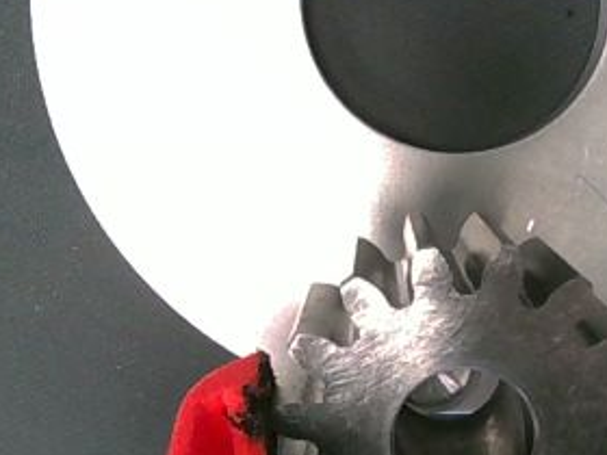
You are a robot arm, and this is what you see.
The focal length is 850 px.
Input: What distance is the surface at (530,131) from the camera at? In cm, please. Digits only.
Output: 14
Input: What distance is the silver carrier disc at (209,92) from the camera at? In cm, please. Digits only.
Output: 14
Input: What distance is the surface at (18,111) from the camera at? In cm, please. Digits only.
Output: 14
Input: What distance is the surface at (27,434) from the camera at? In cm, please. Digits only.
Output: 15
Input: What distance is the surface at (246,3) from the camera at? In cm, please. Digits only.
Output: 13
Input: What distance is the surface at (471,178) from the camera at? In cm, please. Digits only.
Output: 14
